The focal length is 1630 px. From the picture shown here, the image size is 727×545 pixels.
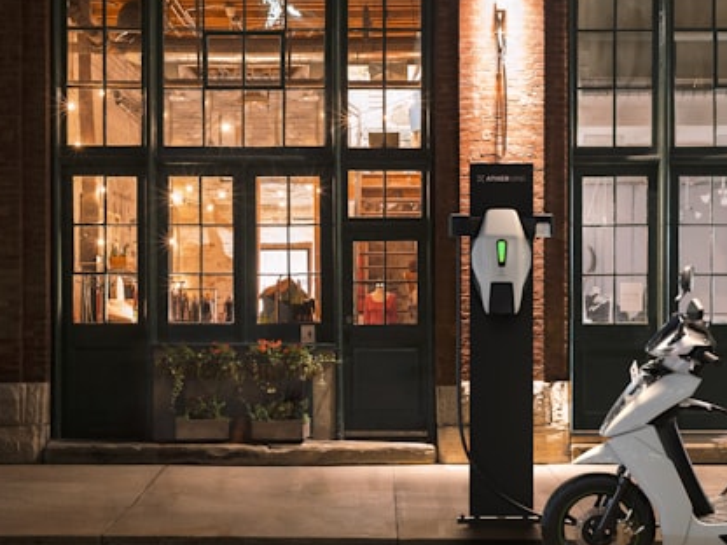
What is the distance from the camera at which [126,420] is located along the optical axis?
15789mm

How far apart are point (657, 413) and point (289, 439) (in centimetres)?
672

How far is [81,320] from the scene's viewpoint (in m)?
15.9

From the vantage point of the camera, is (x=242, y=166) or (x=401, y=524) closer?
(x=401, y=524)

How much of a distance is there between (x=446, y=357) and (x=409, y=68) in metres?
2.82

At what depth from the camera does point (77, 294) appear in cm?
1592

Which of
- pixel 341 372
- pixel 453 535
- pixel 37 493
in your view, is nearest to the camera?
pixel 453 535

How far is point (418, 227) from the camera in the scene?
15740mm

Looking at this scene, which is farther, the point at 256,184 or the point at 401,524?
the point at 256,184

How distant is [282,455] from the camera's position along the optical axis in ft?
49.7

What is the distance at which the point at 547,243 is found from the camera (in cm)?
1522

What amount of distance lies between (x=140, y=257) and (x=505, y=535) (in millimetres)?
6321

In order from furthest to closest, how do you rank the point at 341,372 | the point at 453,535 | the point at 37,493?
the point at 341,372
the point at 37,493
the point at 453,535

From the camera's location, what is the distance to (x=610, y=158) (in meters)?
15.6

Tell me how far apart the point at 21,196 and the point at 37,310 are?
1.09 meters

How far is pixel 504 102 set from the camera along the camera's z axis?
50.1ft

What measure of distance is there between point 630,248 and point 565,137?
4.09 feet

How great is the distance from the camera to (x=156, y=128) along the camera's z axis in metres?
15.8

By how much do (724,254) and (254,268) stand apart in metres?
4.54

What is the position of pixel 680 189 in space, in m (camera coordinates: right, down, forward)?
(3.05, -0.80, 15.64)

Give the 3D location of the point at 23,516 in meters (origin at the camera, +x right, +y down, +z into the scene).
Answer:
(-2.45, 1.76, 11.80)

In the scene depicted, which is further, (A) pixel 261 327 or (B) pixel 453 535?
(A) pixel 261 327

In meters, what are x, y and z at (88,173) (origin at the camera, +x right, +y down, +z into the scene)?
(-2.65, -0.95, 15.89)
